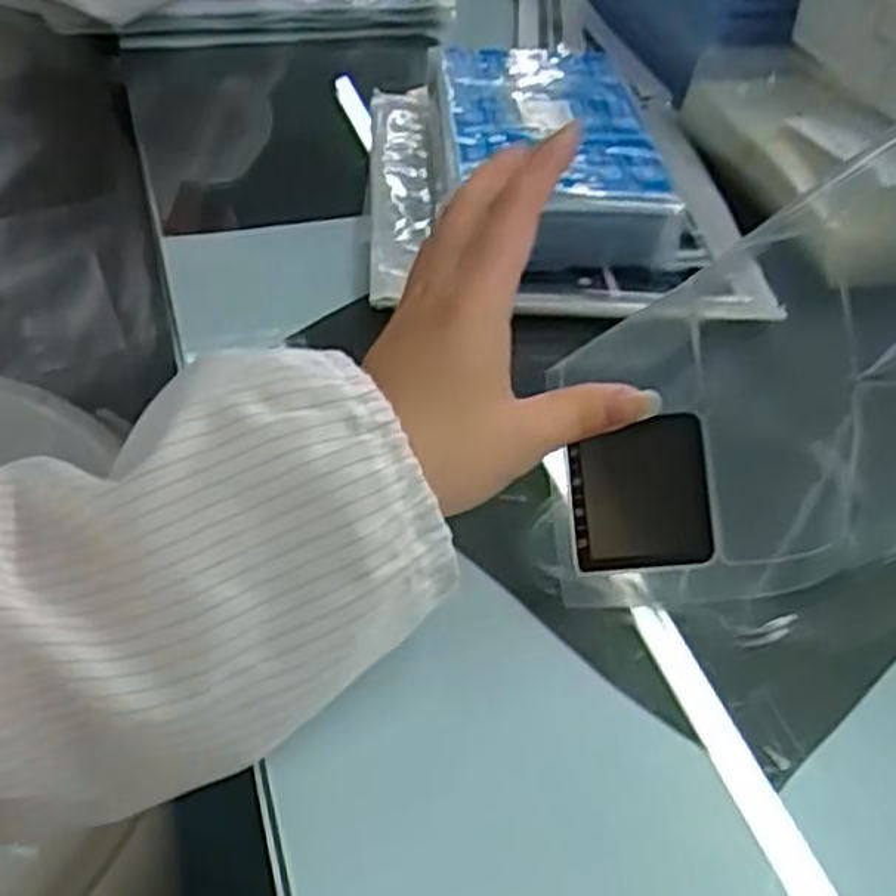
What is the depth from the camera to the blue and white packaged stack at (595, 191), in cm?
53.6
